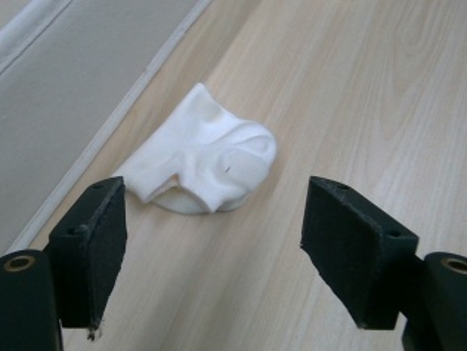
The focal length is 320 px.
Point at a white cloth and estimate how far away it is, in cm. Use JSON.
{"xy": [195, 171], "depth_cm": 19.1}
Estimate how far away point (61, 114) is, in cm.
18.0
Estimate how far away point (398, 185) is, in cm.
20.2
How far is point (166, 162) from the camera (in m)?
0.196
